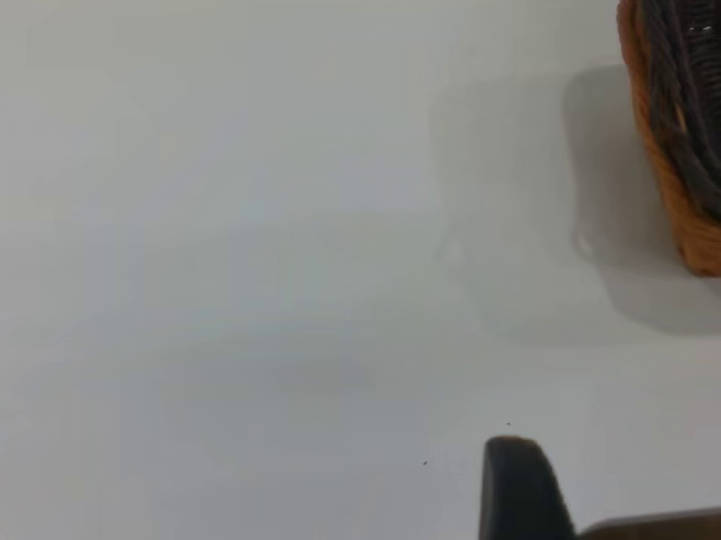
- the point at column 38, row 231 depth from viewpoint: 0.52 metres
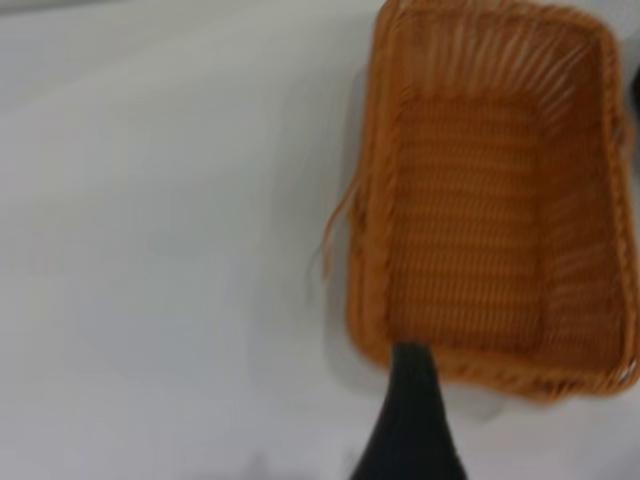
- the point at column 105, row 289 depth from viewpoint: 0.47 metres
